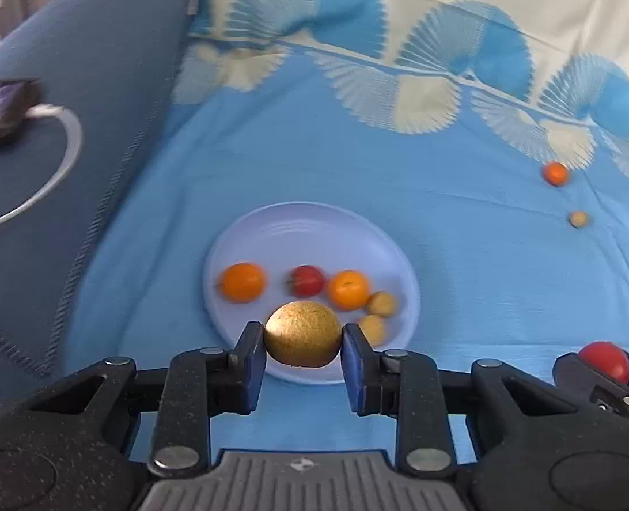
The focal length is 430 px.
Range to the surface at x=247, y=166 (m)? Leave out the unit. 0.488
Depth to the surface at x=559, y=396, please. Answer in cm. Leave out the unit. 7.8
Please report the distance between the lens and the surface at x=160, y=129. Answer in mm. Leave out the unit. 500
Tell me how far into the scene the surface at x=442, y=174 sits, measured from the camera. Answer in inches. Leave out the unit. 21.6
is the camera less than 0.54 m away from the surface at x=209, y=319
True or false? true
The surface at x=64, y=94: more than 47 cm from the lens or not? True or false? false
